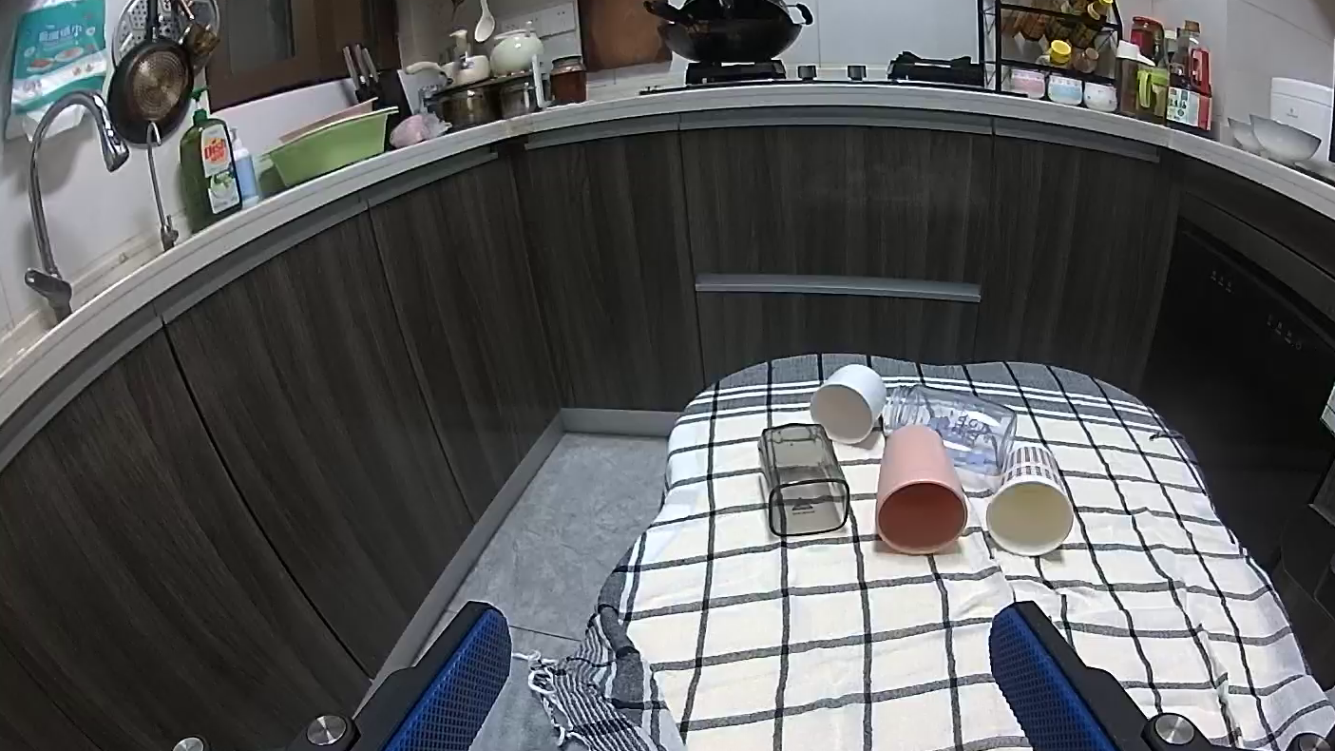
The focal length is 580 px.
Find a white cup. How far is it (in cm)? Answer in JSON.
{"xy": [848, 402], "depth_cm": 57.7}
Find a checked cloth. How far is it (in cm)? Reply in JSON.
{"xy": [822, 682], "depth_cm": 37.2}
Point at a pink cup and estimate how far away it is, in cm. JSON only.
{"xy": [923, 506], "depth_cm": 46.0}
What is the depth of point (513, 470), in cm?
126.0
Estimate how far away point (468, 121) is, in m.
1.384
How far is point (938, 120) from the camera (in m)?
0.922
